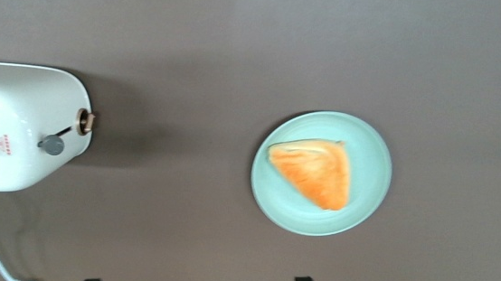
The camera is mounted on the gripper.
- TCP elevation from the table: 38 centimetres
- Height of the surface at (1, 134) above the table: 16 centimetres
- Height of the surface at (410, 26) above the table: 0 centimetres
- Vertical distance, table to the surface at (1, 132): 16 centimetres
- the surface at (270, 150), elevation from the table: 2 centimetres
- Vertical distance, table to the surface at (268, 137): 2 centimetres
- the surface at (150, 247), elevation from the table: 0 centimetres
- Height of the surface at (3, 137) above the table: 16 centimetres
